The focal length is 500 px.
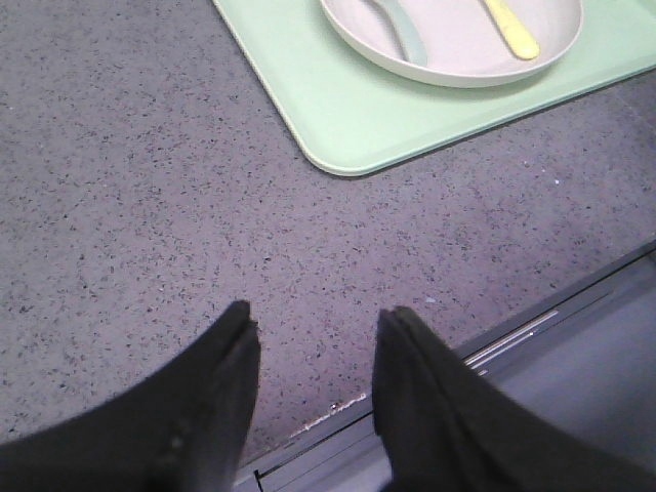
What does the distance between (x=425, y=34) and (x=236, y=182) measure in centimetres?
21.6

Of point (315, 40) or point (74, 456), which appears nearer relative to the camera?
point (74, 456)

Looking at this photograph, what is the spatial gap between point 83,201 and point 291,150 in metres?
0.14

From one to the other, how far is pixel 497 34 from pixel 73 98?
345 mm

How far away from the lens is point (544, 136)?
0.38m

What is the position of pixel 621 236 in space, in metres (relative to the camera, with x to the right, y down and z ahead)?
(0.195, 0.009, 0.338)

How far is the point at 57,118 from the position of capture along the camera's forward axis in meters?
0.36

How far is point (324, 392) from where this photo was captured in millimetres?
269

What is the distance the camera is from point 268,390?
0.877ft

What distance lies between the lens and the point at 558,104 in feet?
1.32

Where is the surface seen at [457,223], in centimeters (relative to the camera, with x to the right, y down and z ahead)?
(8.5, 0.0, 33.3)

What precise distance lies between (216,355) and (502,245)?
0.27 meters

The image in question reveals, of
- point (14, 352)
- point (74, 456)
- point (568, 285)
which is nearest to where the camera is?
point (74, 456)

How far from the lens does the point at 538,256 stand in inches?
12.78

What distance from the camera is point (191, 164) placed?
0.34 metres

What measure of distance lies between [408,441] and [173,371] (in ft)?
0.15

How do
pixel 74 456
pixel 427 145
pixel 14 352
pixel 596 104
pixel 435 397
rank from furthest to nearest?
pixel 596 104
pixel 427 145
pixel 14 352
pixel 435 397
pixel 74 456

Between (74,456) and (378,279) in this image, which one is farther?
(378,279)

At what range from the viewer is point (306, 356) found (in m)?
0.28

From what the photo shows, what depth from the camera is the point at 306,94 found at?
1.258 ft

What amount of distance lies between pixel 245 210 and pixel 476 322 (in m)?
0.16

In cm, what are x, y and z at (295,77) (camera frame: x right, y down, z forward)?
(-2.6, -11.4, 39.3)
